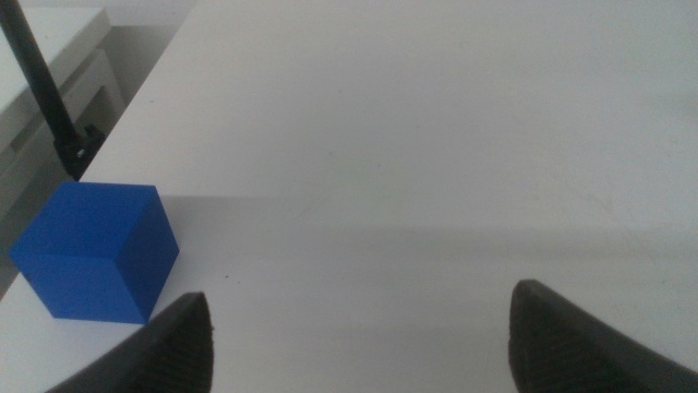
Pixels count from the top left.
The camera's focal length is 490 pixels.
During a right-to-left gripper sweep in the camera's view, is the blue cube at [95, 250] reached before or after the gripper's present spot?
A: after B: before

A

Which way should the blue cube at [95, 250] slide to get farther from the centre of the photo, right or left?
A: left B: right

A

